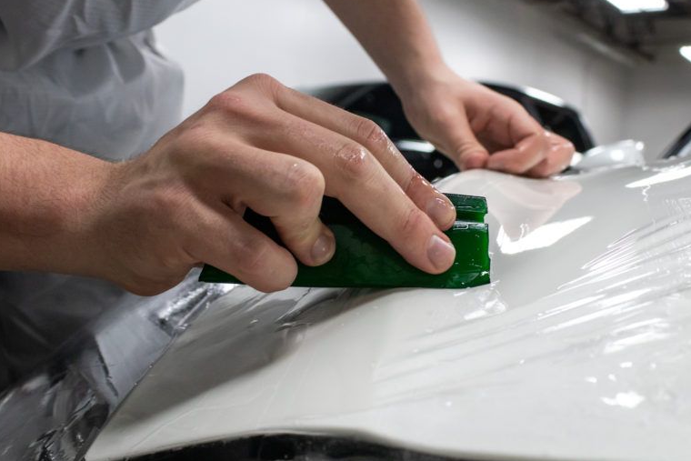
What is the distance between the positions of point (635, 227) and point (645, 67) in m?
14.6

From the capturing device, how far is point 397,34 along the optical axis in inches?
41.6

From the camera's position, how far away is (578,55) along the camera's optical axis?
38.3ft

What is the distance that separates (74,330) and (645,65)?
47.5 ft

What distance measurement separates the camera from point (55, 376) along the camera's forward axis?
25.6 inches

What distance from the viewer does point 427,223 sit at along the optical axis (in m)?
0.50

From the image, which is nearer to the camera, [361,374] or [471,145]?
[361,374]

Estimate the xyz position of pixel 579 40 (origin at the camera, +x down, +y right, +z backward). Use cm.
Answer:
(-304, 375, -1164)

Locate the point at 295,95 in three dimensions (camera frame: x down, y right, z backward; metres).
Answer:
(-0.10, -0.04, -0.52)

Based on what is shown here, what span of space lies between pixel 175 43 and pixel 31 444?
3948 millimetres

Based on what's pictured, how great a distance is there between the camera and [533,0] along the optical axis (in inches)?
395

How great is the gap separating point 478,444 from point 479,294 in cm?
18

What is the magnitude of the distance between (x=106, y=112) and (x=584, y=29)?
38.8ft

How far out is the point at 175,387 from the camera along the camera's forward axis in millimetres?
483

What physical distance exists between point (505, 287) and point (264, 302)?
20 centimetres

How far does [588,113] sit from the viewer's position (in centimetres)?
1198

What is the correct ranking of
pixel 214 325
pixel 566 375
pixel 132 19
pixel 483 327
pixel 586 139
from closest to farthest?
pixel 566 375 < pixel 483 327 < pixel 214 325 < pixel 132 19 < pixel 586 139

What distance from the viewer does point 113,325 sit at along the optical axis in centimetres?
73

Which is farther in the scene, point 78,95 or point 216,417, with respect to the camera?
point 78,95

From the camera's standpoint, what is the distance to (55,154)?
507mm

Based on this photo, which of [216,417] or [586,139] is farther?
[586,139]

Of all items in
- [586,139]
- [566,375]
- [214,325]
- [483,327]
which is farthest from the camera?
[586,139]

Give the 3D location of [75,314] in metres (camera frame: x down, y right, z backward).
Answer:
(0.10, -0.34, -0.95)
